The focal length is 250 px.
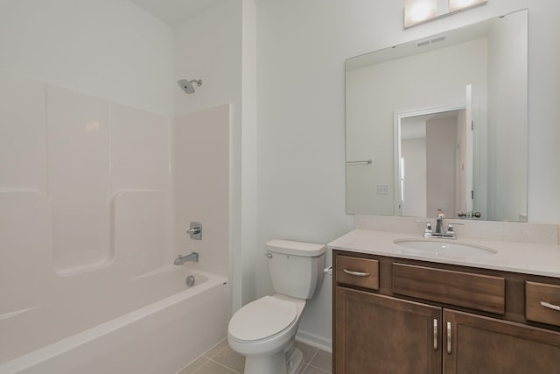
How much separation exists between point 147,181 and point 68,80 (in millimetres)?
895

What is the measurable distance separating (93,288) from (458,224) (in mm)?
2452

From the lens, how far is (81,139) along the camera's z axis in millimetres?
1800

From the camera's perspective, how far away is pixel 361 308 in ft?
3.86

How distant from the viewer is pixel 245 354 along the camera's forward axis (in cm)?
125

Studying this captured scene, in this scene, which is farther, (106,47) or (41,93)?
(106,47)

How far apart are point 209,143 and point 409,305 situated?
1.80 metres

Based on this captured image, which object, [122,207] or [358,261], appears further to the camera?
[122,207]

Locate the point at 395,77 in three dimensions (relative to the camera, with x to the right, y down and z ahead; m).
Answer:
(0.73, -0.69, 1.59)

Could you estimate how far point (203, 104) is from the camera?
88.6 inches

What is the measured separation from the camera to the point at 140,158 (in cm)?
217

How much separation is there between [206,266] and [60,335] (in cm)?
99

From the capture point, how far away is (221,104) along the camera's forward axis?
82.3 inches

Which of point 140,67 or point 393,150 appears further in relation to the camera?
point 140,67

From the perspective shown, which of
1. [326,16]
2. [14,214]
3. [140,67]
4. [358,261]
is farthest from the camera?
[140,67]

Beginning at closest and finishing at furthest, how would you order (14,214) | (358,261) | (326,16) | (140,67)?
1. (358,261)
2. (14,214)
3. (326,16)
4. (140,67)

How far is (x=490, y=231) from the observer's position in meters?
1.33

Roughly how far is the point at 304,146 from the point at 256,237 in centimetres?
87

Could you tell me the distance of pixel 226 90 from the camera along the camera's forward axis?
211 cm

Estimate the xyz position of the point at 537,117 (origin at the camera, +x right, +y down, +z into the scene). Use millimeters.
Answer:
(1277, -342, 1243)

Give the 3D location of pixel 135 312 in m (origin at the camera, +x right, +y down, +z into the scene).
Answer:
(-0.83, 0.72, 1.44)

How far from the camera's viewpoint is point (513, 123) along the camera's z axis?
1295 mm

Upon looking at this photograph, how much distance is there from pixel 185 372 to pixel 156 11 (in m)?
2.84
